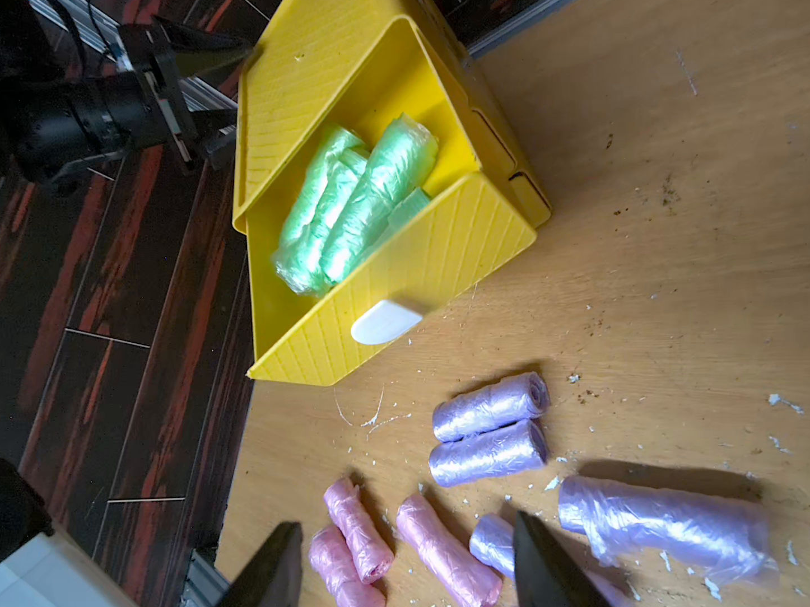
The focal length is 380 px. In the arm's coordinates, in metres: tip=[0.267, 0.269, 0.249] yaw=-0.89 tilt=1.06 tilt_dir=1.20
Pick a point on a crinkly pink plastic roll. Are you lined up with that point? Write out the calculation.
Crinkly pink plastic roll: at (359, 600)
Going straight down, the gripper lands at: (622, 514)
Gap right in the image ≈ -0.248 m
Gap up in the image ≈ -0.079 m
Image right, in the arm's axes = (cos(yaw), sin(yaw)) = (cos(-0.89), sin(-0.89)) = (0.629, -0.777)
Image up, in the arm's axes = (-sin(yaw), cos(yaw)) = (0.777, 0.629)
Move = gap right * image right + gap up * image up = -0.248 * (0.629, -0.777) + (-0.079) * (0.777, 0.629) = (-0.217, 0.143) m
New position = tip + move = (0.267, 0.269) + (-0.217, 0.143) = (0.050, 0.412) m
Distance to move = sqrt((-0.217)^2 + 0.143^2) = 0.260 m
Lined up (within 0.02 m)? 0.260 >= 0.02, so no
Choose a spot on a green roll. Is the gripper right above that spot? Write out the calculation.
Green roll: at (400, 166)
Going straight down, the gripper lands at: (622, 514)
Gap right in the image ≈ -0.052 m
Gap up in the image ≈ 0.190 m
Image right, in the arm's axes = (cos(yaw), sin(yaw)) = (cos(-0.89), sin(-0.89)) = (0.629, -0.777)
Image up, in the arm's axes = (-sin(yaw), cos(yaw)) = (0.777, 0.629)
Move = gap right * image right + gap up * image up = -0.052 * (0.629, -0.777) + 0.190 * (0.777, 0.629) = (0.115, 0.160) m
New position = tip + move = (0.267, 0.269) + (0.115, 0.160) = (0.382, 0.429) m
Distance to move = sqrt(0.115^2 + 0.160^2) = 0.197 m
Lined up (within 0.02 m)? 0.197 >= 0.02, so no
